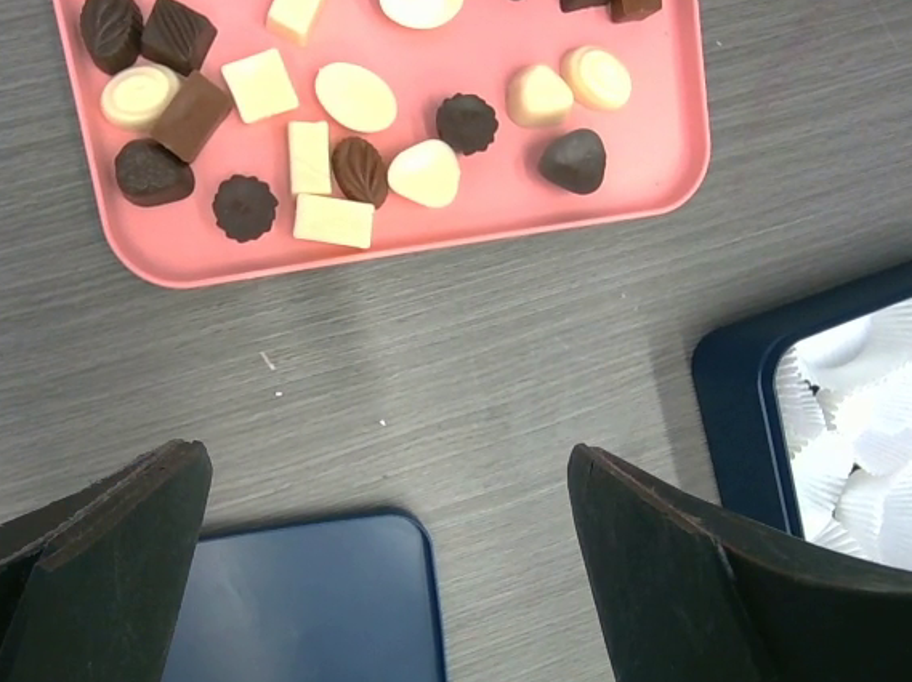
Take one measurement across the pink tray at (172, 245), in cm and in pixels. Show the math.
Physical size: about 31.0 cm
Opposite edges: (84, 138), (709, 138)
Size in pixels = 709 - 84 = 625 px
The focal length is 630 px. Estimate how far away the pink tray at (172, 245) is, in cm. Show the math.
Depth = focal length * physical size / size in pixels = 630 * 31.0 / 625 = 31.2 cm
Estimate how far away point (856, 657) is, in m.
0.058
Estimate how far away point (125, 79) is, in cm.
27.5
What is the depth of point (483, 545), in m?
0.347
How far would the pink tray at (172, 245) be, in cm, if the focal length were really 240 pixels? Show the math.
Depth = focal length * physical size / size in pixels = 240 * 31.0 / 625 = 11.9 cm
